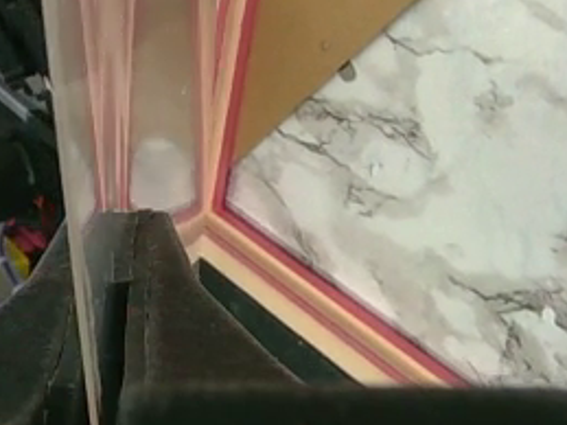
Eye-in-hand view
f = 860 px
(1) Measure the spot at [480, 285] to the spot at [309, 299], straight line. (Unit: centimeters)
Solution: Just about 10.1 centimeters.
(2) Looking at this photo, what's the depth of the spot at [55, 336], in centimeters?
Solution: It's about 8.6 centimeters away.
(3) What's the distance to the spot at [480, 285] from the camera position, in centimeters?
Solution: 37.8 centimeters, roughly.
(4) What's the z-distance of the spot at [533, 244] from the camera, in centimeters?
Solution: 35.5 centimeters, roughly.
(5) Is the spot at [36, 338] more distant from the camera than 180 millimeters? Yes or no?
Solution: no
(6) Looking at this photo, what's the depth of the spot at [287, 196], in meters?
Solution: The depth is 0.445 meters.
